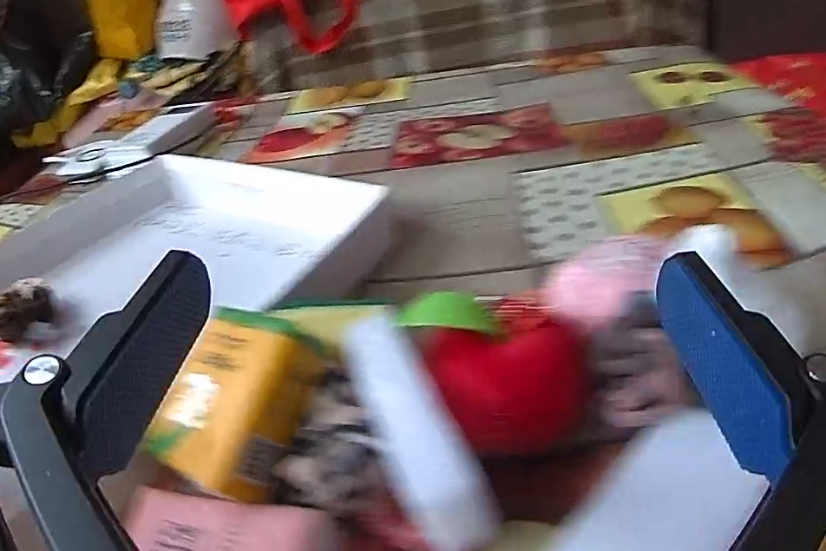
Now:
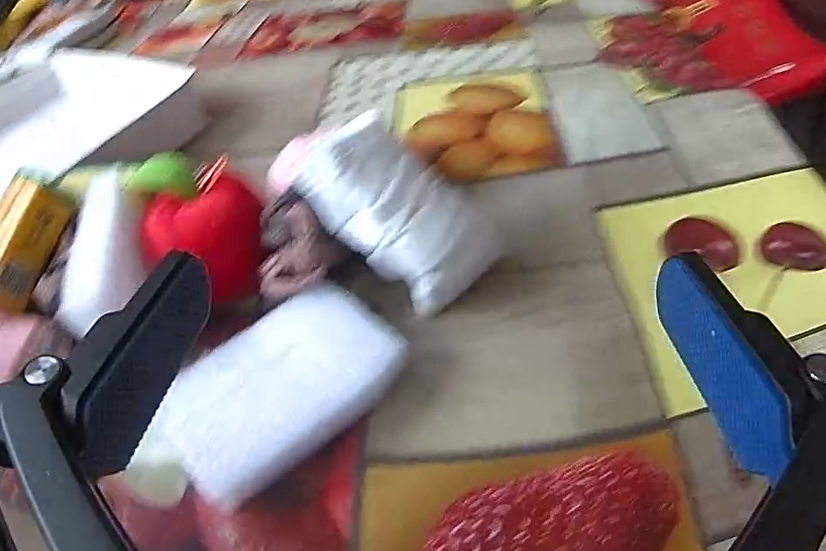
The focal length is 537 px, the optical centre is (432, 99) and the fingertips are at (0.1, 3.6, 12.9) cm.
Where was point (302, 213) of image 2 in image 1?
[665, 340]
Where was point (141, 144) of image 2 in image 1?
[344, 269]
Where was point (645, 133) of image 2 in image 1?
out of view
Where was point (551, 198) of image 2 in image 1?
[803, 286]
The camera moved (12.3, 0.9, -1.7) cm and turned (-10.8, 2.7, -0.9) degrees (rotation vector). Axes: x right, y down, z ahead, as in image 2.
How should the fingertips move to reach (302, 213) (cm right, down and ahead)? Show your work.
Same point in image 1: (665, 340)
Lens distortion: too large to triangulate
Depth: about 19.9 cm
Right of the camera: about -5.0 cm
Down from the camera: about 4.4 cm
From the fingertips = (right, down, depth) - fingertips = (-5.0, 4.4, 19.9) - (0.1, 3.6, 12.9) = (-5.1, 0.8, 7.0) cm
If I closed now, would that point be between the fingertips? no
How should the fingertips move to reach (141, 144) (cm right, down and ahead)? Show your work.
Same point in image 1: (344, 269)
Lens distortion: too large to triangulate
Depth: about 31.4 cm
Right of the camera: about -19.1 cm
Down from the camera: about 2.9 cm
From the fingertips = (right, down, depth) - fingertips = (-19.1, 2.9, 31.4) - (0.1, 3.6, 12.9) = (-19.2, -0.7, 18.5) cm
If I closed now, would that point be between the fingertips? no
